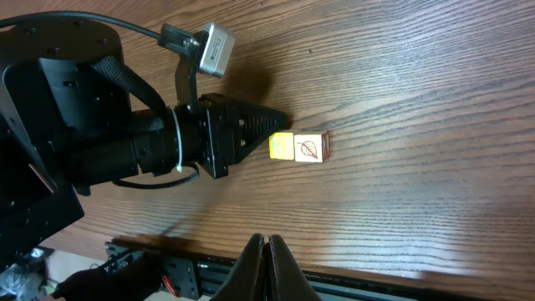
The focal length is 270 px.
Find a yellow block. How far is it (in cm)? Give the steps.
Position in the image: (281, 139)
Edges: (281, 132), (281, 159)
Size in pixels = 159 - 132 = 27 px
Real size: about 3.0 cm
Depth = focal length * real size / size in pixels = 270 * 3.0 / 27 = 30.0 cm
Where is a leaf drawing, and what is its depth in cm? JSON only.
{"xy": [309, 150], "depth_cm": 28.9}
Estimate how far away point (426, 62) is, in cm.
25.0
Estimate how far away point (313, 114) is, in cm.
31.1
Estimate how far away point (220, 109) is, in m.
0.24
